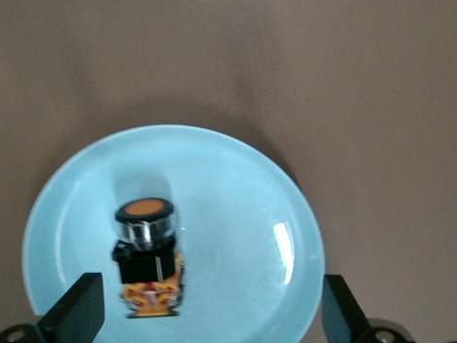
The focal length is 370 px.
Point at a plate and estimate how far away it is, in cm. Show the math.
Position in the image: (296, 226)
Endpoints: (22, 252), (324, 252)
Apparent size = 324 - 22 = 302 px
Physical size ≈ 18.4 cm
Depth = focal length × physical size / apparent size = 370 × 18.4 / 302 = 22.5 cm
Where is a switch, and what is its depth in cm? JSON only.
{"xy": [148, 250], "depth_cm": 21.8}
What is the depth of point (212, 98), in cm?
22.9
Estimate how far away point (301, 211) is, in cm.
23.0
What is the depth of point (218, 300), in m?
0.254
